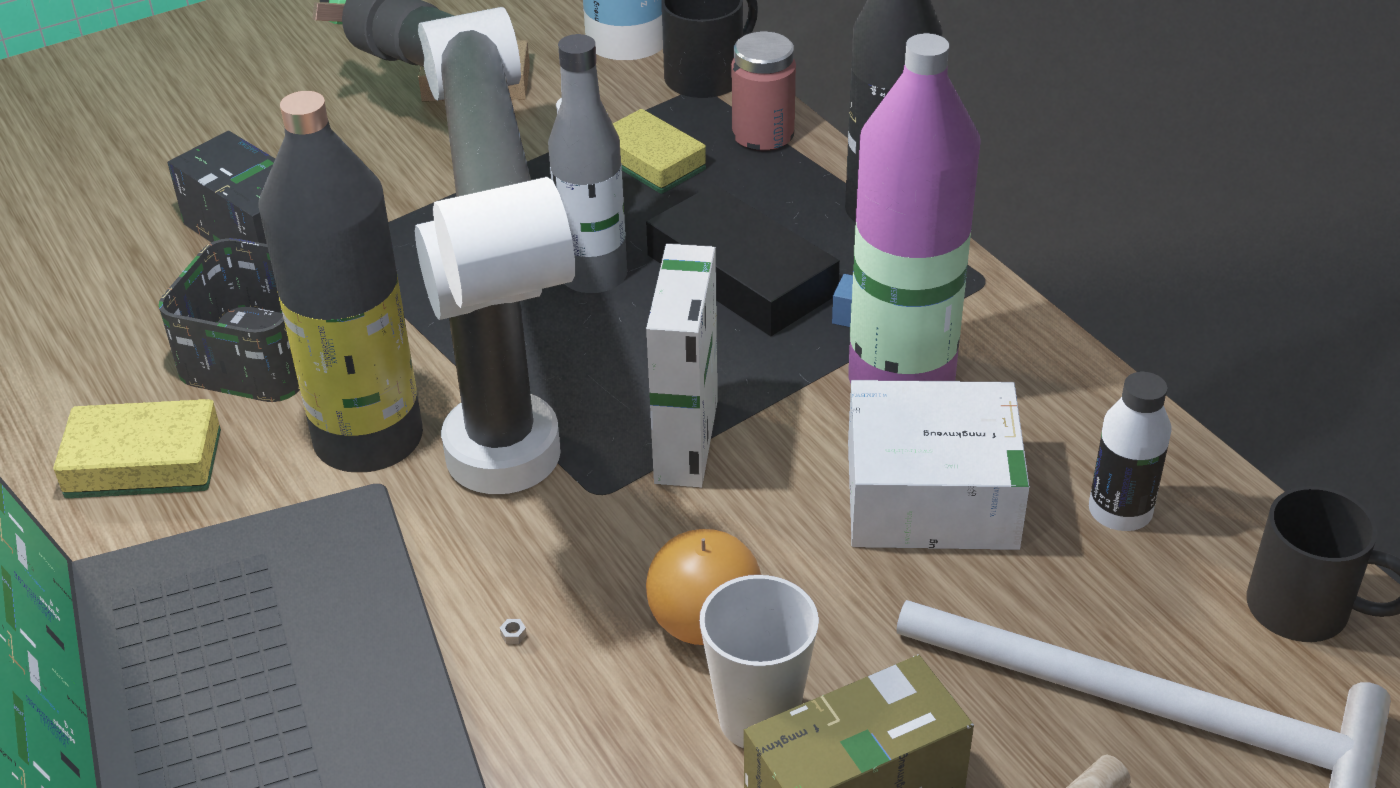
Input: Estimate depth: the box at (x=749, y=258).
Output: 1.50 m
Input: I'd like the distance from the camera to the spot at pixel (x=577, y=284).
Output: 1.53 m
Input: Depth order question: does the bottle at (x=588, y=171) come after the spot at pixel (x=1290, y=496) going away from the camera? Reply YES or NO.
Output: YES
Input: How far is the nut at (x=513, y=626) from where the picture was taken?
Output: 1.25 m
